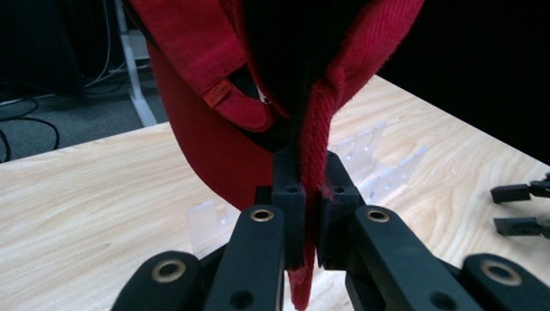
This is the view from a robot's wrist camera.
> Give the 3D distance separating the cloth @ column 311, row 161 and the spot at pixel column 362, row 136. Roughly is fine.
307 mm
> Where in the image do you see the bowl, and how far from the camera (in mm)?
The camera can't see the bowl from here.
